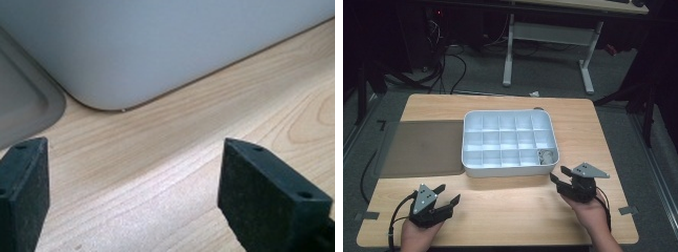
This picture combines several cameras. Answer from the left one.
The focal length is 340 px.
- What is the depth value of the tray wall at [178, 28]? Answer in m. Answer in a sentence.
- Seen from the camera, the tray wall at [178, 28] lies at a depth of 0.18 m.
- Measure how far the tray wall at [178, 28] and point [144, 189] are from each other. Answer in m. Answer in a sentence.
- The distance of the tray wall at [178, 28] from point [144, 189] is about 0.08 m.
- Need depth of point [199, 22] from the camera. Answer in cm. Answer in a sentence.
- Point [199, 22] appears at a camera distance of 19 cm.
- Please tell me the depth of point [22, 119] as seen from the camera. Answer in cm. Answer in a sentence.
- The camera sees point [22, 119] at a depth of 18 cm.
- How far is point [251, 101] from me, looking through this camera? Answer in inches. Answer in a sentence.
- In camera coordinates, point [251, 101] has a depth of 9 in.
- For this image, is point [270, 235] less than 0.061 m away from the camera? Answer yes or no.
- No.
